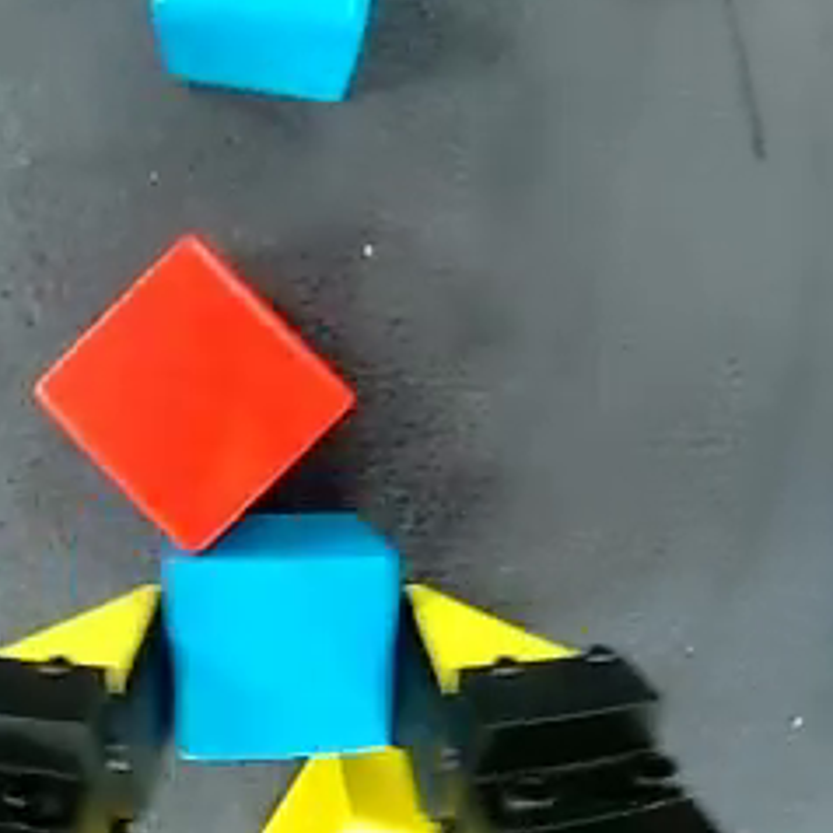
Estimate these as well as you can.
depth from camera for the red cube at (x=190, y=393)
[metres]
0.089m
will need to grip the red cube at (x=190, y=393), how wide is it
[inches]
1.2in
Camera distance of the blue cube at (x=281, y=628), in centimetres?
8.7cm
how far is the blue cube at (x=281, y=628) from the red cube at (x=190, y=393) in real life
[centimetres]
3.1cm
